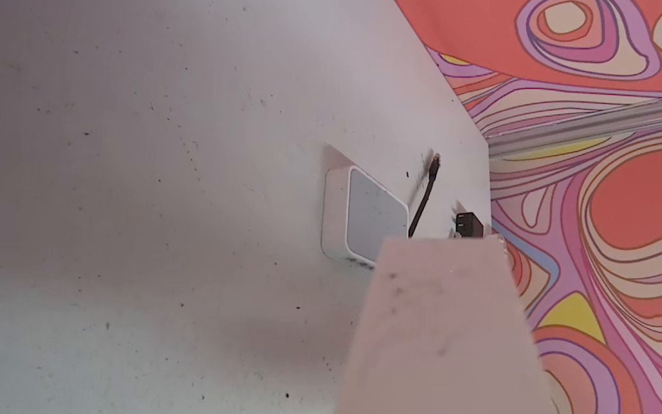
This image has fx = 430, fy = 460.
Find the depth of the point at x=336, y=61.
About 39.9 centimeters from the camera.
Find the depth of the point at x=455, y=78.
About 69.8 centimeters from the camera.
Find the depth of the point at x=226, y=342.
About 26.2 centimeters from the camera.
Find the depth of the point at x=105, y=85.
About 23.6 centimeters from the camera.
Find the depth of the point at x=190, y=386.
About 24.0 centimeters from the camera.
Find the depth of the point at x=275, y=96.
About 32.8 centimeters from the camera.
